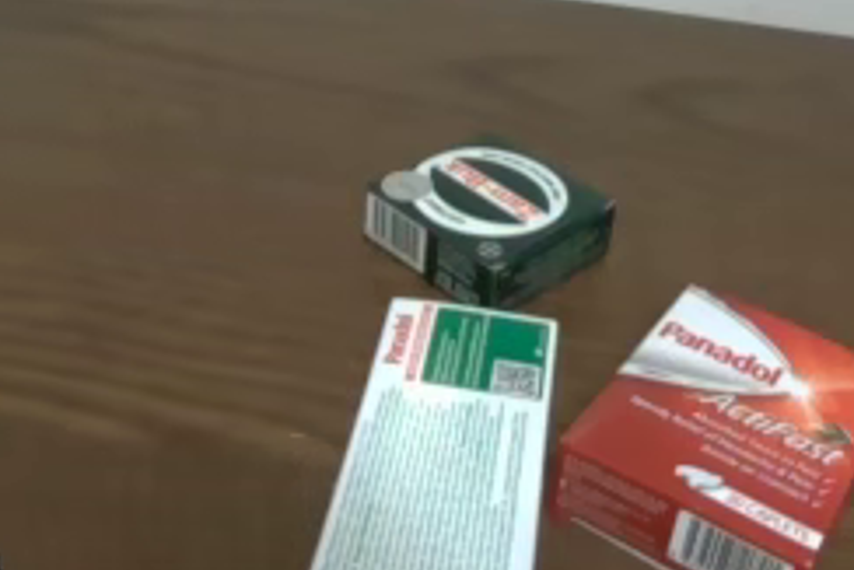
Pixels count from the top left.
What's the as-the-crow-flies distance from the small dark green box at pixel (488, 218) to the red Panadol box at pixel (719, 442)? A rough figure will do.

approx. 12 cm

3 cm: is the red Panadol box at pixel (719, 442) wider than that?

yep

What's the distance from my viewpoint to the small dark green box at pixel (488, 218)? A rough figure will do.

approx. 38 cm

Tell me how far into the scene the red Panadol box at pixel (719, 442) sits, measured from the camera. A rough figure will do.

approx. 30 cm

